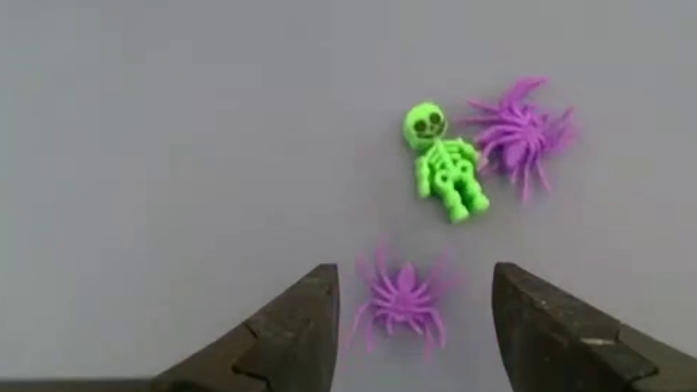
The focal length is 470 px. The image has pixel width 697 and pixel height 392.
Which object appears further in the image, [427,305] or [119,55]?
[119,55]

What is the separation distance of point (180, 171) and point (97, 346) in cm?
5.5

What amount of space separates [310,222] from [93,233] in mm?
65

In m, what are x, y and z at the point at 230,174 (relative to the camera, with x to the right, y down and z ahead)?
(-0.035, -0.006, 0.145)

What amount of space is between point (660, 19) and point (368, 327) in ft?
0.433

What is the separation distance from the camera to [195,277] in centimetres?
14.0

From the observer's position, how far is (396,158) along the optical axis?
5.59 inches

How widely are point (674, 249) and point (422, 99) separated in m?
0.087

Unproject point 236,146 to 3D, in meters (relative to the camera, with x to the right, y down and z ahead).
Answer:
(-0.034, -0.015, 0.146)

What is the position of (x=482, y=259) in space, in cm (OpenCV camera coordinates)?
(3.9, 1.9, 13.5)

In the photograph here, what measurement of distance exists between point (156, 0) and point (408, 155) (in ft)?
0.311

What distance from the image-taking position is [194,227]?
0.468 feet

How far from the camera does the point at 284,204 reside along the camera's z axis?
0.142 m

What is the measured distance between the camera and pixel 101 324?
0.140 m

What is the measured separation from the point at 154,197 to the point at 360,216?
2.45 inches

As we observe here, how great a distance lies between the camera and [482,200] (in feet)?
0.422

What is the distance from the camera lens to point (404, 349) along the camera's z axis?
0.132 metres

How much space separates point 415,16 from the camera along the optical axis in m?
0.149

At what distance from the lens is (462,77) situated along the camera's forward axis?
5.70 inches
